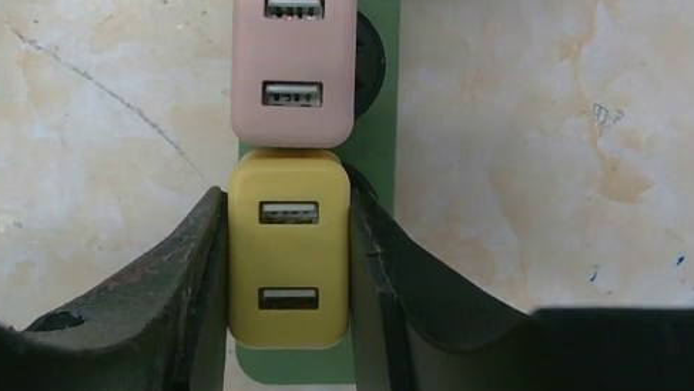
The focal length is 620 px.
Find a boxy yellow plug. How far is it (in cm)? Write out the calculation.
Location: (288, 184)
Edge pixels: (289, 150), (289, 348)
Size in the image = 348 - 150 = 198 px
Actual size: about 4.2 cm
Distance = focal length * actual size / size in the image = 620 * 4.2 / 198 = 13.2 cm
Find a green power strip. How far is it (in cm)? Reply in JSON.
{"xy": [280, 367], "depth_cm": 17.2}
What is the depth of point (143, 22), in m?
0.202
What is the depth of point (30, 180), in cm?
20.2
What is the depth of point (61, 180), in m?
0.202
